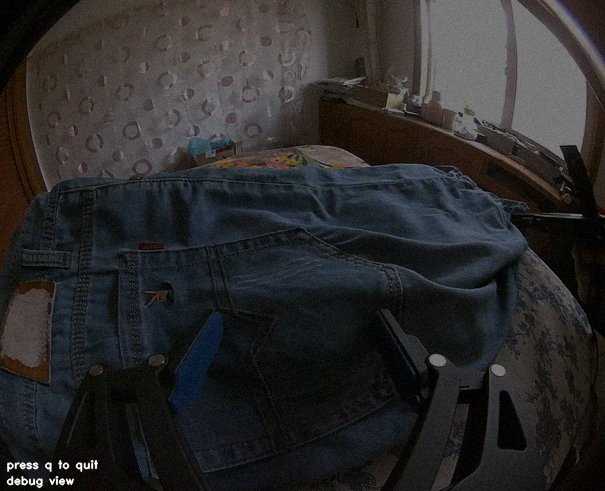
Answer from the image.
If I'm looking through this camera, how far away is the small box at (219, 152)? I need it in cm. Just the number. 152
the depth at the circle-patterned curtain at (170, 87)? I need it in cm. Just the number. 118
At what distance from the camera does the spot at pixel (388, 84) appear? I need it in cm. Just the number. 135
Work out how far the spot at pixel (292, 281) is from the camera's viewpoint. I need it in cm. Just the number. 15
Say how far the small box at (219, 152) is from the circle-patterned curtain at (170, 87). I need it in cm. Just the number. 67
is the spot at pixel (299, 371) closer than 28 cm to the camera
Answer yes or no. Yes.
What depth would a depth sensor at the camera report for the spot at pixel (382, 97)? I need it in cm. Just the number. 131
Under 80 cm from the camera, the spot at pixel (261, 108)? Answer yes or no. No.
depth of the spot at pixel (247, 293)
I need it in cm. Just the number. 14
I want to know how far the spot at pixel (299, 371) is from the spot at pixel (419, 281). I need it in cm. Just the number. 9
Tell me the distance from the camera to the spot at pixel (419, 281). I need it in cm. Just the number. 13
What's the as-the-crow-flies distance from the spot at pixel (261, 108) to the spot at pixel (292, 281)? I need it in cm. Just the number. 191
